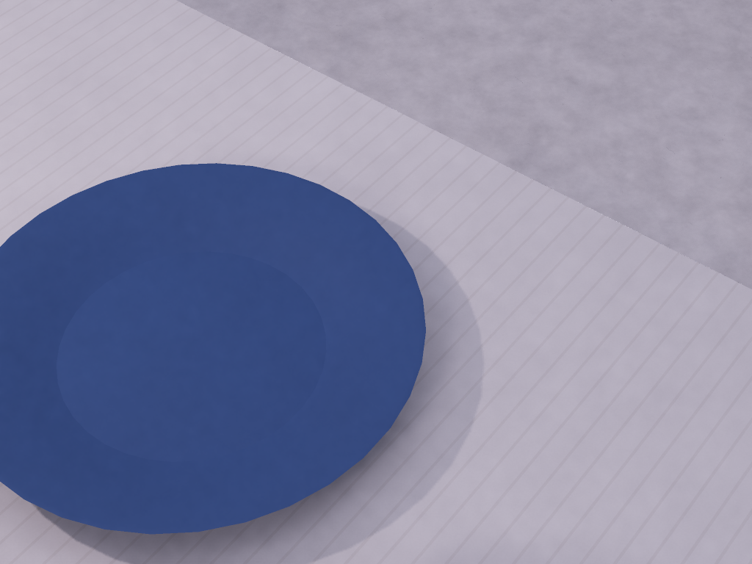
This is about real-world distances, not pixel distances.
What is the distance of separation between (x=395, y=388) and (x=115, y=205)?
0.703 feet

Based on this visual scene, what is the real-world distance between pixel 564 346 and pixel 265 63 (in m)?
0.307

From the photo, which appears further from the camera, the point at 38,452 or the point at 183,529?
the point at 38,452

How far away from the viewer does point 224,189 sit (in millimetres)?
752

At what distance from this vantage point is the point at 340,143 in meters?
0.806

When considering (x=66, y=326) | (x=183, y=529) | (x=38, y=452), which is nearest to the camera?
(x=183, y=529)

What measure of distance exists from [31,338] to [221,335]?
0.337 ft

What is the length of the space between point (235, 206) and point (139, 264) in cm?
6.6

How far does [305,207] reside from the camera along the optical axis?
741mm

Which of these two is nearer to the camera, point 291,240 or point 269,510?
point 269,510

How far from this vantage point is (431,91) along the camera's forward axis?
2.288m

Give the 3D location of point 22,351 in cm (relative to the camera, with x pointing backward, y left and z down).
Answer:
(-68.2, 19.1, 3.7)

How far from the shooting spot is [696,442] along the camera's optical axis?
650 millimetres

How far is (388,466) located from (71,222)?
24.2cm

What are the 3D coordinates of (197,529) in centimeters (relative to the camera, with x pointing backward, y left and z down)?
(-59.1, 8.3, 11.6)

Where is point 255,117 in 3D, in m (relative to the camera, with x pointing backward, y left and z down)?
(-0.824, 0.079, -0.107)

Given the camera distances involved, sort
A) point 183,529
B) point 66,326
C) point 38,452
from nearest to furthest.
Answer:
point 183,529 → point 38,452 → point 66,326

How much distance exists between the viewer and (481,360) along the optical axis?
687 millimetres

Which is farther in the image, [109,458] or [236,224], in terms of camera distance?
[236,224]

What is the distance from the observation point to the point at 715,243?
202.7 centimetres

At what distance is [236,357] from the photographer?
685 mm

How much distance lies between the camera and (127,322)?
703 mm

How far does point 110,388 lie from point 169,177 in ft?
0.477
